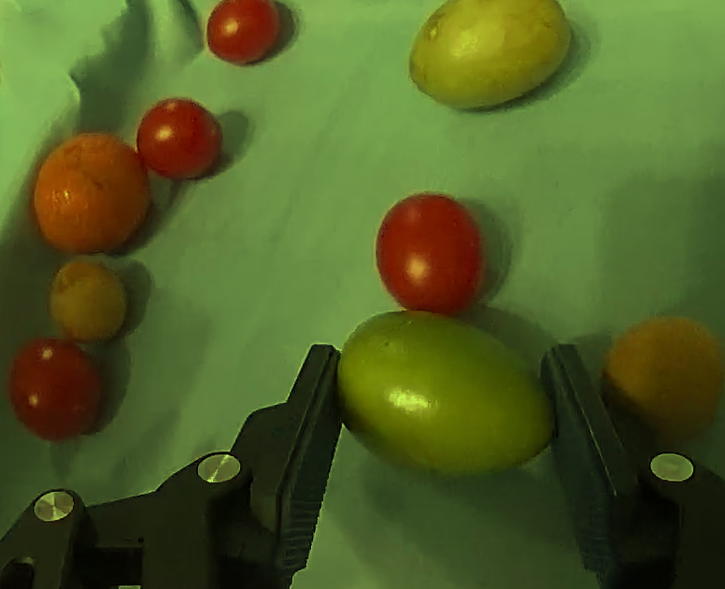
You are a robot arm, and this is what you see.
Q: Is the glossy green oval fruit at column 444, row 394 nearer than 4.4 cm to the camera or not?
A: no
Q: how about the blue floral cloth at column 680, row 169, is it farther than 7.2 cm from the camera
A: yes
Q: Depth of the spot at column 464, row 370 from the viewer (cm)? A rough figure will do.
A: roughly 10 cm
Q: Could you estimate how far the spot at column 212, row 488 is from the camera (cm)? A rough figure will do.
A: roughly 8 cm
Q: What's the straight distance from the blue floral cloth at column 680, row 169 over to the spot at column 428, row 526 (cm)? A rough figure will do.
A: roughly 11 cm
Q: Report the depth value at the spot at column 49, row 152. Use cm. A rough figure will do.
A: roughly 18 cm
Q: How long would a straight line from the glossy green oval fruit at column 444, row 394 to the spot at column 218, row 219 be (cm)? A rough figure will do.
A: roughly 11 cm
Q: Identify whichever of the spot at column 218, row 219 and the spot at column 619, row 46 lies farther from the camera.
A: the spot at column 218, row 219
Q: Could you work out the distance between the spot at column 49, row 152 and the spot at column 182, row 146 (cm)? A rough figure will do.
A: roughly 6 cm
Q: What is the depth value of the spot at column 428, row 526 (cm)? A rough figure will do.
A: roughly 12 cm
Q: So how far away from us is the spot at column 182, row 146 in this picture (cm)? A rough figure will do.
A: roughly 17 cm
